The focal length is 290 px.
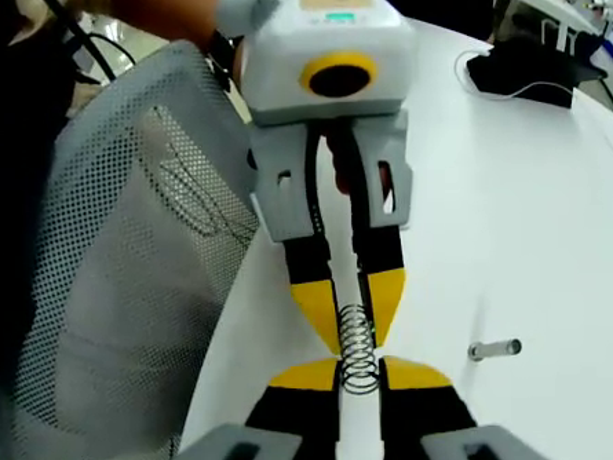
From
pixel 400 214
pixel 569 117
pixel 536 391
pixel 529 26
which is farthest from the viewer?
pixel 529 26

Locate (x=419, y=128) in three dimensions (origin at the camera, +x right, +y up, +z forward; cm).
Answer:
(12.8, 11.8, 30.3)

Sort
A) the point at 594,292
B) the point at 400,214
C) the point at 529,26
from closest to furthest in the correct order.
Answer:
the point at 400,214 < the point at 594,292 < the point at 529,26

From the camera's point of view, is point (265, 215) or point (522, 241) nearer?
point (265, 215)

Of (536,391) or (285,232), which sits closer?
(285,232)

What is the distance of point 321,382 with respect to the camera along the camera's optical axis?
0.275 ft

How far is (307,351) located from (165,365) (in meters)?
0.137

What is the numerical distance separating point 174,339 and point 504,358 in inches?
11.81

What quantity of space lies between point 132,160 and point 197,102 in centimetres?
6.5

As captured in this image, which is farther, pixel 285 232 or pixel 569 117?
pixel 569 117

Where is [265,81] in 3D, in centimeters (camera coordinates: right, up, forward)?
(-1.7, 5.2, 9.3)

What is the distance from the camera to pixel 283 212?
5.48 inches

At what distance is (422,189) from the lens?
0.876 feet

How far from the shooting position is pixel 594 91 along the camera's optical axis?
1528mm

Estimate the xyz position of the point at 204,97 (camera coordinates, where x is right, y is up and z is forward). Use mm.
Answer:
(-83, 100, 198)

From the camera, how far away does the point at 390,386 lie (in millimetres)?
85

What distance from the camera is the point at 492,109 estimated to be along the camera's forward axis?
1.056ft

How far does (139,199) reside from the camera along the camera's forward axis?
20.5cm

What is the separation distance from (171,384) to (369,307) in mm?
217

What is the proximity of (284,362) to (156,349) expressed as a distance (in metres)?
0.117

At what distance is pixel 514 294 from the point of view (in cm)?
21.3

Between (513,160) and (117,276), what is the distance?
41.9 centimetres

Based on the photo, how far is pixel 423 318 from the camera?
214mm
